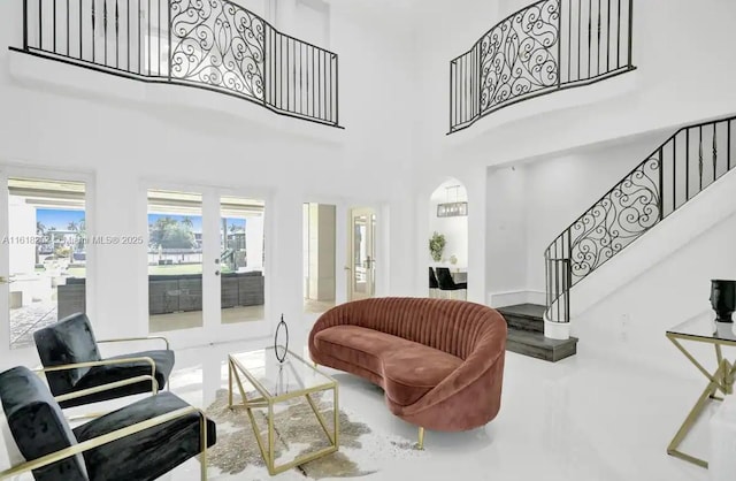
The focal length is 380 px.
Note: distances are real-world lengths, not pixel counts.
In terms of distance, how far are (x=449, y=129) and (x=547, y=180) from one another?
76.0 inches

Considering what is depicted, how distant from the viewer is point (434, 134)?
6.93 m

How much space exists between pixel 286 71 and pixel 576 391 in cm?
570

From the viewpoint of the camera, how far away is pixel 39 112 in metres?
4.02

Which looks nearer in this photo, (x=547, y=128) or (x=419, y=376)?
(x=419, y=376)

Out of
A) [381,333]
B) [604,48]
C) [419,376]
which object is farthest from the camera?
[604,48]

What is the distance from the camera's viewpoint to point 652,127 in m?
4.21

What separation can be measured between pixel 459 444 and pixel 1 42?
5.67 m

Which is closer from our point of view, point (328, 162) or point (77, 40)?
point (77, 40)

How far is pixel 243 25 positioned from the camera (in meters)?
5.17

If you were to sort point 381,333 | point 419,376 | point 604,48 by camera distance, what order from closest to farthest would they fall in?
point 419,376 → point 381,333 → point 604,48

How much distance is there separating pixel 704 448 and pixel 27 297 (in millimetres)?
6278

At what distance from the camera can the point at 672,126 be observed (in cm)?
409

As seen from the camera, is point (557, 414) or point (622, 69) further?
point (622, 69)

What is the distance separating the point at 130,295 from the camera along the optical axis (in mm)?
4613

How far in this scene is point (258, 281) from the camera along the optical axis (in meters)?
5.82

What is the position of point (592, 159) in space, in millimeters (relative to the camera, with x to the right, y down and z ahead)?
(3668, -1323, 6238)

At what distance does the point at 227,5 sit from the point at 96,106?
2.48 metres

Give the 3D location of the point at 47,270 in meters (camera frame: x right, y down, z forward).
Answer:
(-3.57, 0.34, 4.26)

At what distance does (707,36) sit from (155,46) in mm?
6633

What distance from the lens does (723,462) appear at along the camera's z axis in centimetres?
202

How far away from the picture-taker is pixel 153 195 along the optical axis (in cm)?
495

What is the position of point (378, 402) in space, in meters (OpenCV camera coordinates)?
(0.10, 1.43, 3.39)
